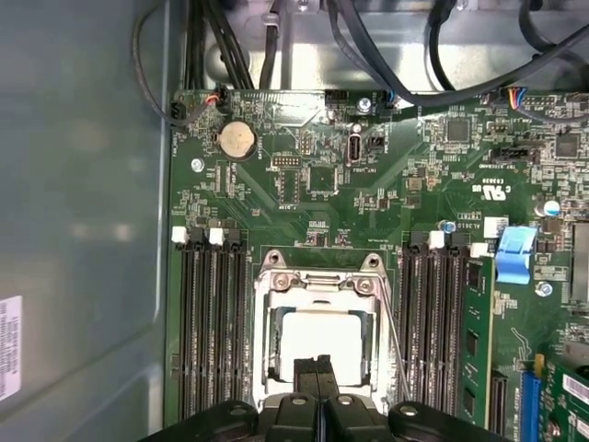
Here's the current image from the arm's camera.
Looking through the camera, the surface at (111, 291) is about 6 in away.
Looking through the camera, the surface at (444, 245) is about 7 in away.
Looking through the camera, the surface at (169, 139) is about 8 in away.
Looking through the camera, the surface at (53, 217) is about 5 in away.
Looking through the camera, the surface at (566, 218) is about 8 in away.
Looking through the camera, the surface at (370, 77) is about 9 in away.
